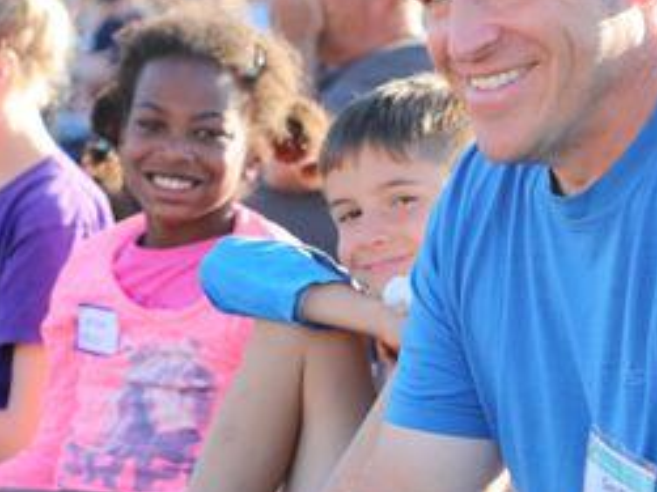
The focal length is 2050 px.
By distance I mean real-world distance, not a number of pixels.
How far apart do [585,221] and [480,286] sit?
212 mm

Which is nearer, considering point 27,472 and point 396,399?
point 396,399

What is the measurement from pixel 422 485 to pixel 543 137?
515 millimetres

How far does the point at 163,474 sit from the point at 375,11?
2499mm

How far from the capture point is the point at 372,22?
5581 millimetres

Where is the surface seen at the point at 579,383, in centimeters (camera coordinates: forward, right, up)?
(224, 27, -15)

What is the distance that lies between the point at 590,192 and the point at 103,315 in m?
1.41

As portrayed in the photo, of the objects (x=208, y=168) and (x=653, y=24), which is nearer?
(x=653, y=24)

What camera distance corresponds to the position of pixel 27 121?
156 inches

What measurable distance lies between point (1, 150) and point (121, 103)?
34 centimetres

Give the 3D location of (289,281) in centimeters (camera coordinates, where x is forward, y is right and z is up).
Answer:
(294, -6, -5)

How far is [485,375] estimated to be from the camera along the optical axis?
2395mm

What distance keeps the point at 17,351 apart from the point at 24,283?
0.41 ft

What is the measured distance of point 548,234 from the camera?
2.27 m

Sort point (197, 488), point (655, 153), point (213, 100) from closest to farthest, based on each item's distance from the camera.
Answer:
point (655, 153), point (197, 488), point (213, 100)

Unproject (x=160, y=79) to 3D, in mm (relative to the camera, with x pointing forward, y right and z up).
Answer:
(3586, -293, 291)

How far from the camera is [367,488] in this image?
2494 mm

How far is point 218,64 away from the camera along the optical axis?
3.59 meters

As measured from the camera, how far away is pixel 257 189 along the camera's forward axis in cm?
415

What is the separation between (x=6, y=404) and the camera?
383cm

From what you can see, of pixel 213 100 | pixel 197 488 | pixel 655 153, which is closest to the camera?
pixel 655 153

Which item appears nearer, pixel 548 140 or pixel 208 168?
pixel 548 140

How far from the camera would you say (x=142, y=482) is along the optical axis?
10.9 ft
